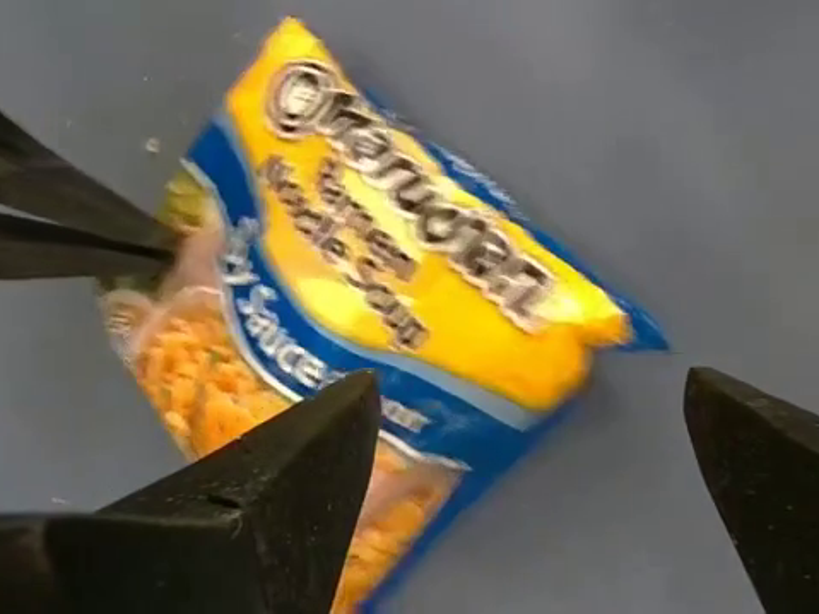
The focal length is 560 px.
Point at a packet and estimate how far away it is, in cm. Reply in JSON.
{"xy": [365, 260], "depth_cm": 13.7}
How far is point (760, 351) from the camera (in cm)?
14.2
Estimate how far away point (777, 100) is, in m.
0.146
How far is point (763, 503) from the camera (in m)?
0.082
